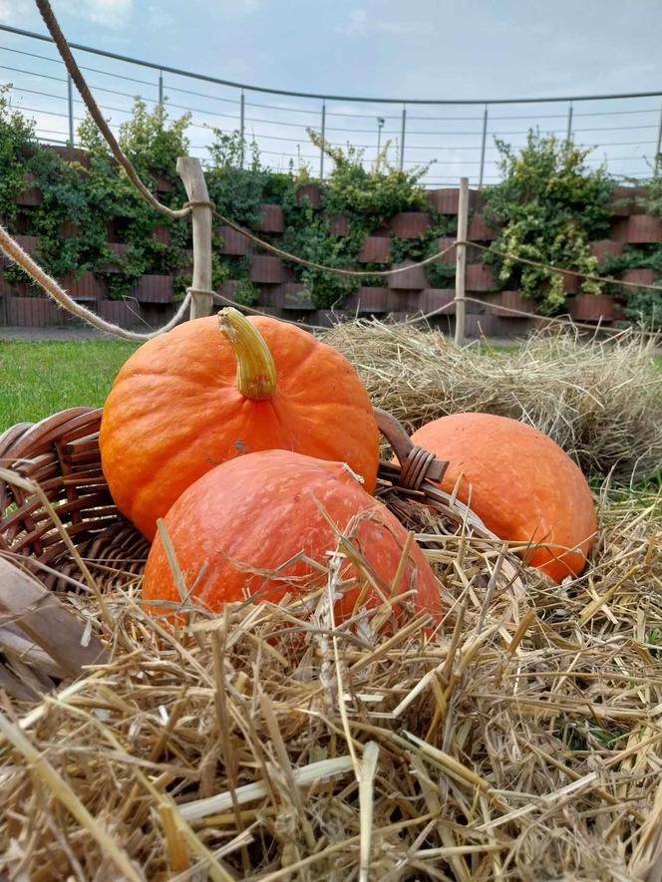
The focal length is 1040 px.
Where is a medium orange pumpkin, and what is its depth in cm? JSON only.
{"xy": [278, 532], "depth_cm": 76.9}
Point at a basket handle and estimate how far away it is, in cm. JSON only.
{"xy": [409, 454], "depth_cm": 99.5}
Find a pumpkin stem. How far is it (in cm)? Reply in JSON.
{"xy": [249, 356], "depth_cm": 89.9}
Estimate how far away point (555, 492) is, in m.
1.03
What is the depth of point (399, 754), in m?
0.67
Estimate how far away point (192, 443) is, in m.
0.93
